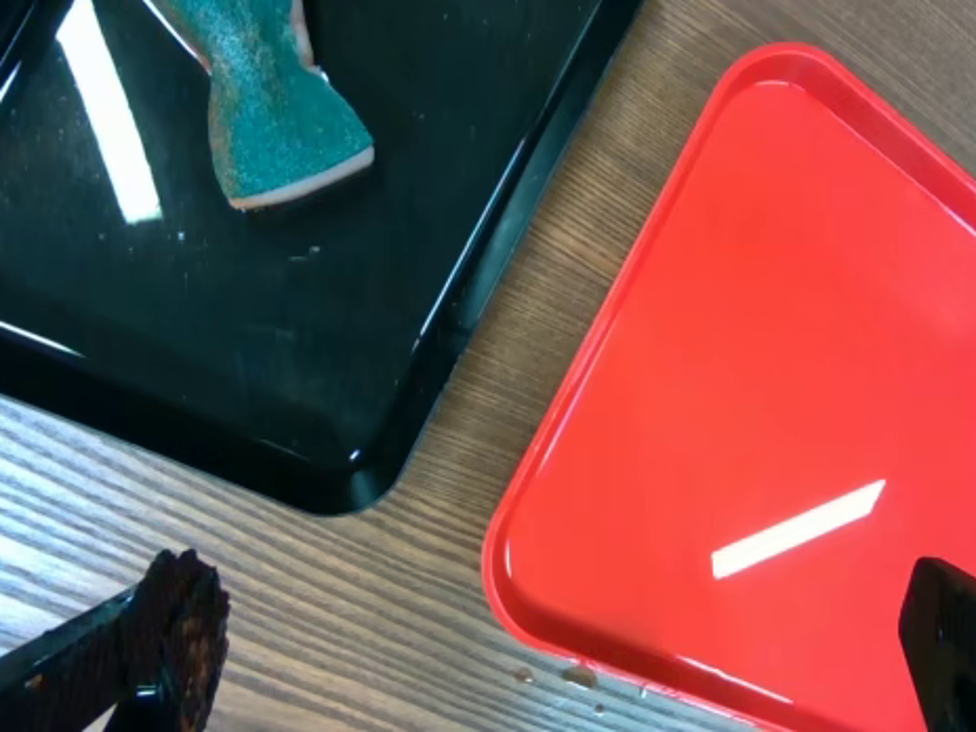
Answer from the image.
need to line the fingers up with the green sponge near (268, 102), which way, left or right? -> Left.
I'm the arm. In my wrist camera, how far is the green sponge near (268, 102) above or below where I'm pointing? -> Up by 49 millimetres.
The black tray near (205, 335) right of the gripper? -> No.
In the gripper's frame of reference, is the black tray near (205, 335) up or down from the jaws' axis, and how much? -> Down by 34 millimetres.
